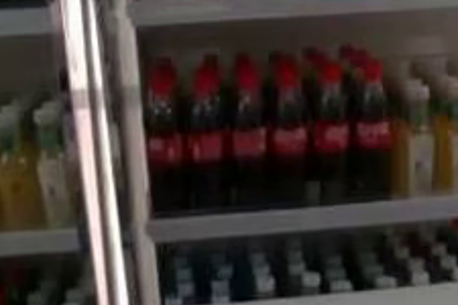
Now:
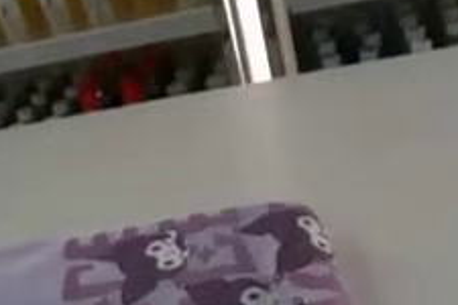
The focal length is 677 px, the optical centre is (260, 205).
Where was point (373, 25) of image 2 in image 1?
[227, 257]
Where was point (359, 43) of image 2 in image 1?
[212, 273]
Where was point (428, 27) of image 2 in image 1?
[273, 265]
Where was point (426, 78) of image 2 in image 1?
out of view
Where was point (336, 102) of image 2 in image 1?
out of view
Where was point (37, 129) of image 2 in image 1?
out of view
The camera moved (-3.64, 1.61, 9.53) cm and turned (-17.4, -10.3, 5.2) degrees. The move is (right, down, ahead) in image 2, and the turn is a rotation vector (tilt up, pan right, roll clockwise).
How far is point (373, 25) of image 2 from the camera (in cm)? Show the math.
Match in image 1: (227, 257)
Lens distortion: small
With the camera's turn undone = (227, 257) rotated by (17.4, 10.3, -5.2) degrees = (346, 45)
Parallax in x = 346 - 373 = -27 px
Pixels from centre = 346 - 260 = 86 px
Depth = (focal length * move right - pixels from centre * move ahead) / parallax = (677 * (-3.64) - 86 * 9.53) / (-27) = (-2464.28 - 819.58) / (-27) = -3283.86 / (-27) = 121.6 cm
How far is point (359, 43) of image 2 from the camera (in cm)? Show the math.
Match in image 1: (212, 273)
Lens distortion: small
With the camera's turn undone = (212, 273) rotated by (17.4, 10.3, -5.2) degrees = (332, 63)
Parallax in x = 332 - 359 = -27 px
Pixels from centre = 332 - 260 = 72 px
Depth = (focal length * move right - pixels from centre * move ahead) / parallax = (677 * (-3.64) - 72 * 9.53) / (-27) = (-2464.28 - 686.16) / (-27) = -3150.44 / (-27) = 116.7 cm
